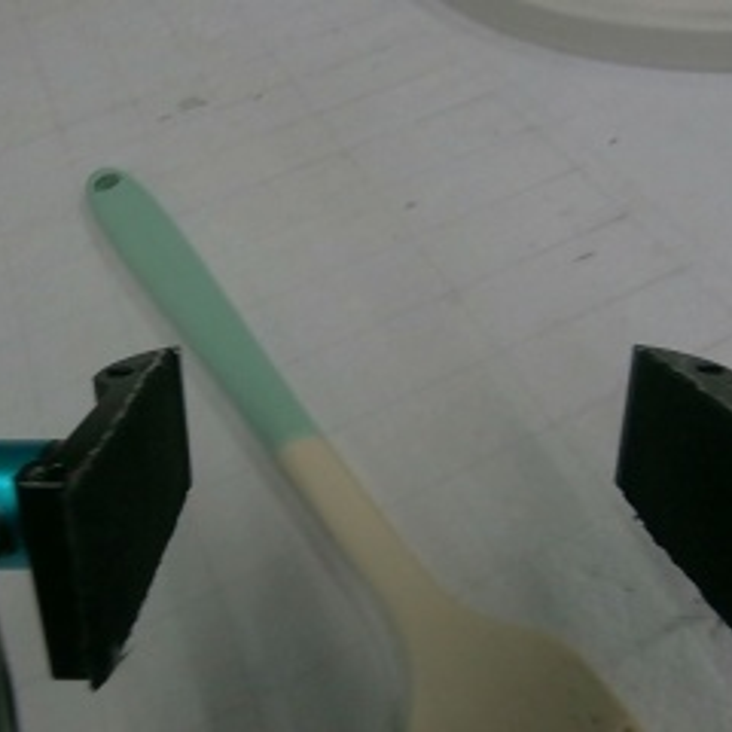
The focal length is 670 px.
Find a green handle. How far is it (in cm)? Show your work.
Location: (147, 242)
Endpoints: (176, 325), (220, 292)
Size in the image = √((220 - 176)² + (325 - 292)²) = 55 px
True size ≈ 1.3 cm
Distance = focal length · true size / size in the image = 670 · 1.3 / 55 = 15.8 cm
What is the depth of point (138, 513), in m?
0.081
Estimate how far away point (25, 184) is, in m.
0.188
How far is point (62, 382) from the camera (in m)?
0.146
